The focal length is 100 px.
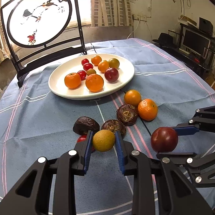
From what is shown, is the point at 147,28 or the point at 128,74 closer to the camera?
the point at 128,74

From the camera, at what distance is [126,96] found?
0.679 feet

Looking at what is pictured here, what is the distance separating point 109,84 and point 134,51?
32.5 centimetres

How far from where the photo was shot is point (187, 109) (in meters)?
0.195

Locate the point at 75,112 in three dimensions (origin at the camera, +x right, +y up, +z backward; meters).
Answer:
(-0.070, -0.011, -0.215)

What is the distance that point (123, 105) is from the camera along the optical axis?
0.196 m

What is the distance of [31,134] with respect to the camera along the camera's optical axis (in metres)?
0.175

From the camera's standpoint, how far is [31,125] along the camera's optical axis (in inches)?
7.45

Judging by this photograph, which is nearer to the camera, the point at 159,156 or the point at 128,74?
the point at 159,156

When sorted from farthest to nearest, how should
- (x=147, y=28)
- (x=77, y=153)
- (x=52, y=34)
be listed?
(x=147, y=28) > (x=52, y=34) > (x=77, y=153)

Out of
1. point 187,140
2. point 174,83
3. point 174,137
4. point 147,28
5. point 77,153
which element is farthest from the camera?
point 147,28

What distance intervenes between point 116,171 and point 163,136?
87 mm

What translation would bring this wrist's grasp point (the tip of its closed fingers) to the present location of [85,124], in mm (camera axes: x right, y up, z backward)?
(-27, 11, -20)

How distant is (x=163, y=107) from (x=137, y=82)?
0.109m

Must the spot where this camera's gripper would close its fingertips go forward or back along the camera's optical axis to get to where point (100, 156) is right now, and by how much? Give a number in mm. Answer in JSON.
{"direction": "forward", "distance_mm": 22}

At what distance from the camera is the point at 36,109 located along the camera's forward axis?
0.737 ft

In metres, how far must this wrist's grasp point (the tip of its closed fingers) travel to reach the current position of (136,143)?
0.072

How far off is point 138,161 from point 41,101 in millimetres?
282

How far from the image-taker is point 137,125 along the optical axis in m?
0.188

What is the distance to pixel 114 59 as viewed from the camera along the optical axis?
11.76 inches

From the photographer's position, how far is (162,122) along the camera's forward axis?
0.610 feet

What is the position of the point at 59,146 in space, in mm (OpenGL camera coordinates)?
(-89, -72, -163)

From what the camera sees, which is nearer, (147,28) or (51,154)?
(51,154)

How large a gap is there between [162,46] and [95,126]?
134.1cm

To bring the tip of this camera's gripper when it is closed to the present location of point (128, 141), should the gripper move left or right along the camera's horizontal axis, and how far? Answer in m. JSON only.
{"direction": "right", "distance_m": 0.042}

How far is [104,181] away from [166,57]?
53.3 centimetres

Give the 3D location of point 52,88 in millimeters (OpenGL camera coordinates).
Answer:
(-136, 47, -226)
